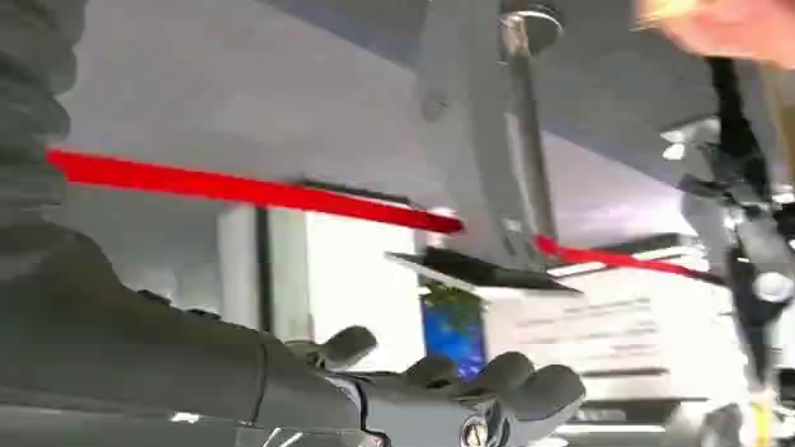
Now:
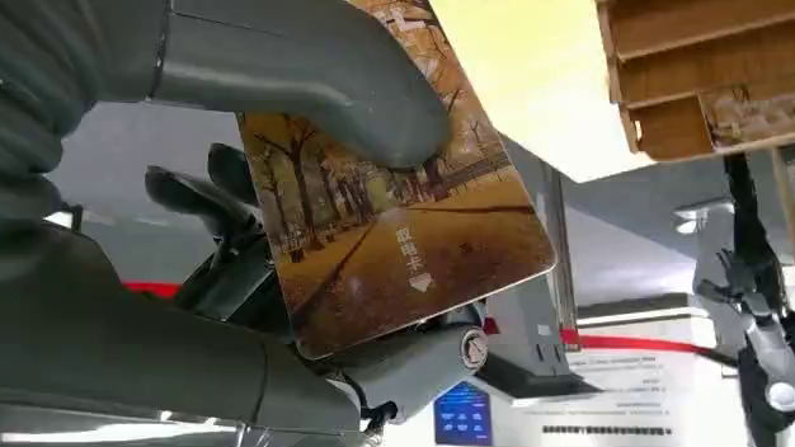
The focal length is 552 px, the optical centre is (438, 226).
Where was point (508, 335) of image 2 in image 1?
[474, 231]
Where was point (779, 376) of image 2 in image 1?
[767, 265]
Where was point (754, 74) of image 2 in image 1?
out of view
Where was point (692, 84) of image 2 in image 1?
out of view
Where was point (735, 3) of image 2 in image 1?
out of view
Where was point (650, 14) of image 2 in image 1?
out of view
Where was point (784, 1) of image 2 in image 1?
out of view
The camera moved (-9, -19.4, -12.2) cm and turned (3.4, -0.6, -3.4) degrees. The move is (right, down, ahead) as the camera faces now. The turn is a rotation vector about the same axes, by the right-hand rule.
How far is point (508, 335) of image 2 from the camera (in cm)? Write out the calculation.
In image 1: (474, 231)
Lens distortion: small
Corrected for the turn = (474, 231) rotated by (-3.4, 0.6, 3.4) degrees = (479, 266)
Shift in y = 266 - 335 = -69 px
Pixels from centre = 266 - 226 = 40 px
Depth = (focal length * move down - pixels from centre * move ahead) / shift = (552 * (-19.4) - 40 * (-12.2)) / (-69) = (-10708.8 - (-488)) / (-69) = -10220.8 / (-69) = 148.1 cm
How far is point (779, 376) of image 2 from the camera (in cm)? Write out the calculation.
In image 1: (767, 265)
Lens distortion: small
Corrected for the turn = (767, 265) rotated by (-3.4, 0.6, 3.4) degrees = (773, 318)
Shift in y = 318 - 376 = -58 px
Pixels from centre = 318 - 226 = 92 px
Depth = (focal length * move down - pixels from centre * move ahead) / shift = (552 * (-19.4) - 92 * (-12.2)) / (-58) = (-10708.8 - (-1122.4)) / (-58) = -9586.4 / (-58) = 165.3 cm
